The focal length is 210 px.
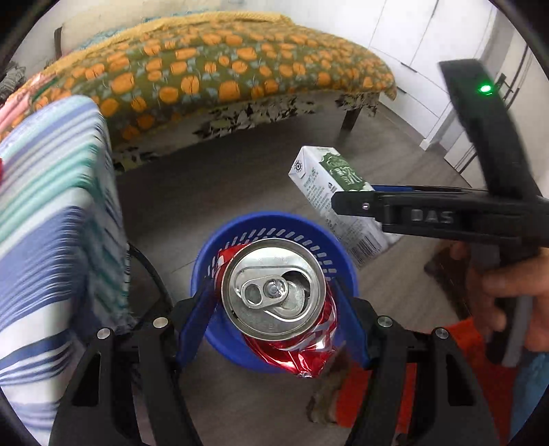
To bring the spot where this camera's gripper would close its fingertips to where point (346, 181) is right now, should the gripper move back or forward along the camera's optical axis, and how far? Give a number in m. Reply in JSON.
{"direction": "forward", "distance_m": 0.039}

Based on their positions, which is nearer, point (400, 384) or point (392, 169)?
point (400, 384)

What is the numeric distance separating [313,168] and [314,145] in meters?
0.797

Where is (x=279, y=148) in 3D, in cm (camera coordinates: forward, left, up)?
(83.3, -2.4, 34.1)

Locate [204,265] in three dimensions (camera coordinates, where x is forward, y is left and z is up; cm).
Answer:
(29.9, 10.4, -5.2)

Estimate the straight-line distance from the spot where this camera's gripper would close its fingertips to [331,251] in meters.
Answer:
0.245

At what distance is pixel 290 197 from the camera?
0.706 meters

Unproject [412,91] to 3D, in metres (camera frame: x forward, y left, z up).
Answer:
(1.036, -1.025, 1.025)

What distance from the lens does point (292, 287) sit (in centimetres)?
10.9

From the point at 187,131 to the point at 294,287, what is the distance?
0.550 metres

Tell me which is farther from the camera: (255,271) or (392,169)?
(392,169)

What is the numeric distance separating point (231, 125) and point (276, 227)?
0.395 m

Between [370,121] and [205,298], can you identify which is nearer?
[205,298]

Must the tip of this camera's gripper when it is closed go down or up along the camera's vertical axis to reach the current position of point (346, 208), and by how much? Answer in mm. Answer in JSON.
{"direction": "up", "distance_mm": 50}

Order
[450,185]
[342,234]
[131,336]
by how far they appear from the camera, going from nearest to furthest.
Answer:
[131,336] → [342,234] → [450,185]

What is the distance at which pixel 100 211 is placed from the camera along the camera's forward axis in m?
0.147

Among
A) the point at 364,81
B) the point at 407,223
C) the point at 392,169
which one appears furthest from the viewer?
the point at 392,169

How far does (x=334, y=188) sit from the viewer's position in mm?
168

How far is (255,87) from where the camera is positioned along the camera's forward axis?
0.404 metres

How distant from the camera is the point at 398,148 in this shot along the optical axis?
108.8cm

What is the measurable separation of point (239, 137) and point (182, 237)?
505 millimetres

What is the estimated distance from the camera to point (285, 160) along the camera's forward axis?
801mm

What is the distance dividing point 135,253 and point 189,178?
319mm

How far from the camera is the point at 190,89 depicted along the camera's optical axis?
336 mm

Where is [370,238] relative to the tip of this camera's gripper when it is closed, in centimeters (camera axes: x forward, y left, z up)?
(1.9, -7.5, 2.8)

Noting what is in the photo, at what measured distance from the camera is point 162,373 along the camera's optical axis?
0.044m

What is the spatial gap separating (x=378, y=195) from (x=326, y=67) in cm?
61.2
